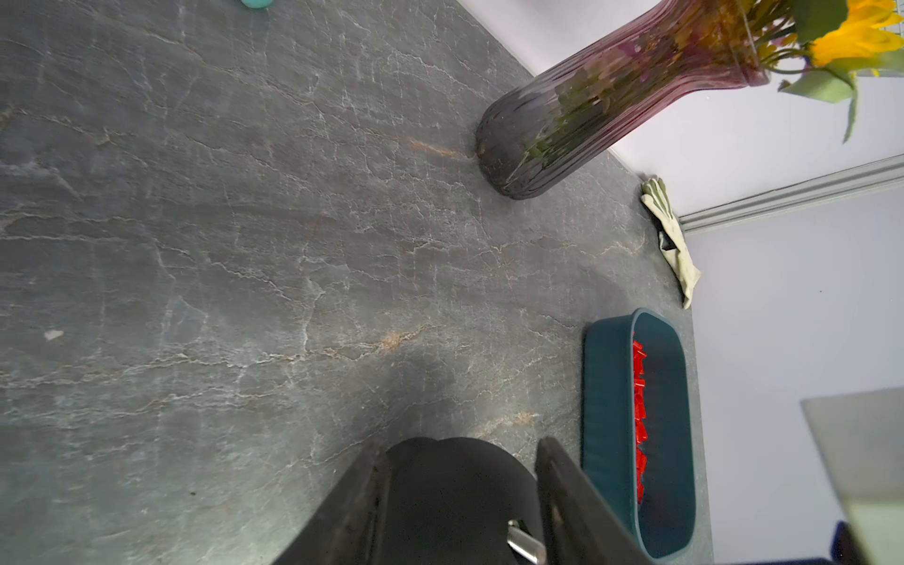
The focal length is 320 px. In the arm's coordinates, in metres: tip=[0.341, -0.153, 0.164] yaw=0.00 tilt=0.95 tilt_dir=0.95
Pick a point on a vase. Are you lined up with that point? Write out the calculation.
Vase: pixel (682, 50)
Going straight down, the gripper lands at: (312, 409)
Offset right in the picture: about 0.154 m
Offset up in the picture: about 0.214 m
Picture right, in the arm's axes = (cos(yaw), sin(yaw)) = (cos(0.00), sin(0.00)) = (1.000, 0.000)
Picture up, in the arm's axes = (-sin(yaw), cos(yaw)) = (0.000, 1.000)
Move = offset right * picture right + offset up * picture up = 0.154 * (1.000, 0.000) + 0.214 * (0.000, 1.000) = (0.154, 0.214) m
New position = tip + move = (0.341, -0.153) + (0.154, 0.214) = (0.495, 0.061) m
Distance to move = sqrt(0.154^2 + 0.214^2) = 0.264 m
Lined up (within 0.02 m)? 0.264 >= 0.02, so no
